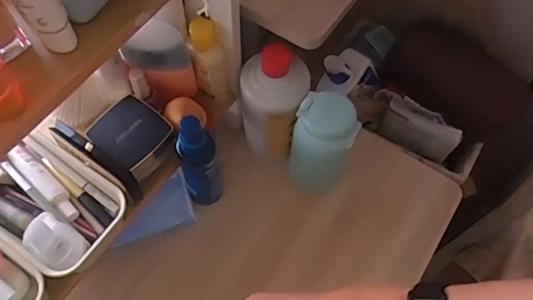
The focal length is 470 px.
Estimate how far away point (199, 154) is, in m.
0.493
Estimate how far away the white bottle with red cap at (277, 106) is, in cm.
54.4
